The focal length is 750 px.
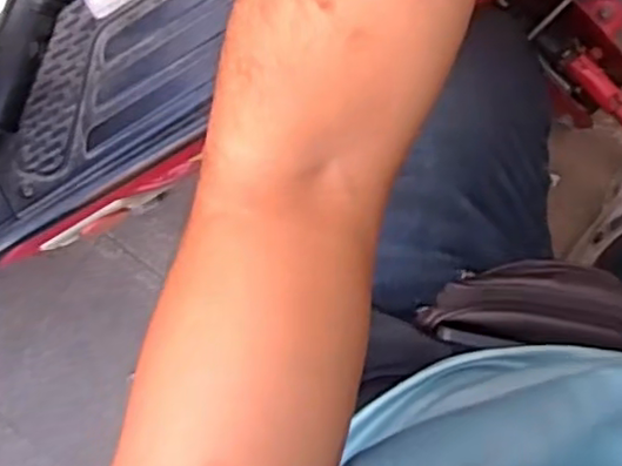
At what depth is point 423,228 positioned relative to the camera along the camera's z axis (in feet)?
2.174

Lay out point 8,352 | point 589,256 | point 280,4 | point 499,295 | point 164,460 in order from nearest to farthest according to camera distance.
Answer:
point 164,460
point 280,4
point 499,295
point 589,256
point 8,352

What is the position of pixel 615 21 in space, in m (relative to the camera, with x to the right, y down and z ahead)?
(0.351, -0.245, 0.874)

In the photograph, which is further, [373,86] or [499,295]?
[499,295]

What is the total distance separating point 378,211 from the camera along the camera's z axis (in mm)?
333

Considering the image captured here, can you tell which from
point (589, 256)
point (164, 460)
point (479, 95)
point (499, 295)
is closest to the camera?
point (164, 460)

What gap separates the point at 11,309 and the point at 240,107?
79.9 cm

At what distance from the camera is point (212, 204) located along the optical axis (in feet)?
1.015

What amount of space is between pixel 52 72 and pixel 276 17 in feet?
1.321

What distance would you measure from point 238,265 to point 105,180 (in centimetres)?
39.8

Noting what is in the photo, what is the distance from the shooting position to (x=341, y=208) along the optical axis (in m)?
0.314

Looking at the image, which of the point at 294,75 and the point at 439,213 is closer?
the point at 294,75

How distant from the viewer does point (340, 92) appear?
30.0cm

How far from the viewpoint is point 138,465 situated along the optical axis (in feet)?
0.881

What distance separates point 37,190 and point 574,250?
0.633 m

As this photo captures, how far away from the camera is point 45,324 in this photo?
3.337ft

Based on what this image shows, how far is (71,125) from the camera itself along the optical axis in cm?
63.7

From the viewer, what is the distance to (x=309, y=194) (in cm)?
31.1

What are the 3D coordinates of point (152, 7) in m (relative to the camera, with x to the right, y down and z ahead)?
(-0.134, -0.190, 0.620)

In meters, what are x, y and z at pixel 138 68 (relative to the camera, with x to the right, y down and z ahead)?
(-0.148, -0.141, 0.631)

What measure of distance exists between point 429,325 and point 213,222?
0.322 meters

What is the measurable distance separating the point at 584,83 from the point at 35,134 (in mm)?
574

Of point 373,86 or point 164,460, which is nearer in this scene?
point 164,460
